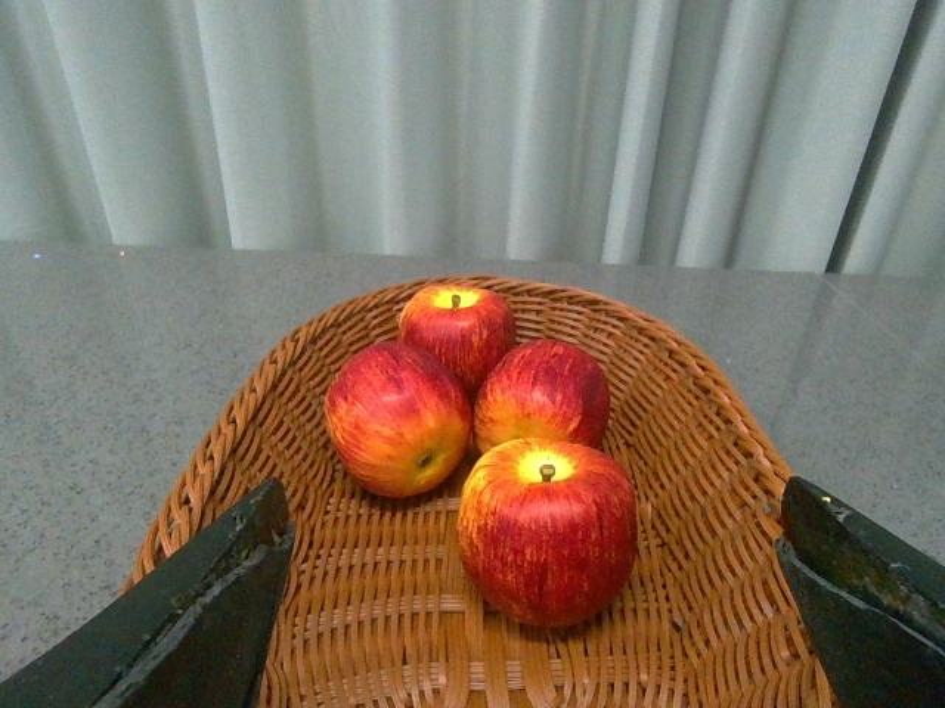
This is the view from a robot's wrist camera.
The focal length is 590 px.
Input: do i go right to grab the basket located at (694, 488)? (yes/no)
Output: Yes
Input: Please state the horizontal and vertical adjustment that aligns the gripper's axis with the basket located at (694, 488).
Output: Right by 93 millimetres, down by 120 millimetres
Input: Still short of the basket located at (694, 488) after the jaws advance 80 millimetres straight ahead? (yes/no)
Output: Yes
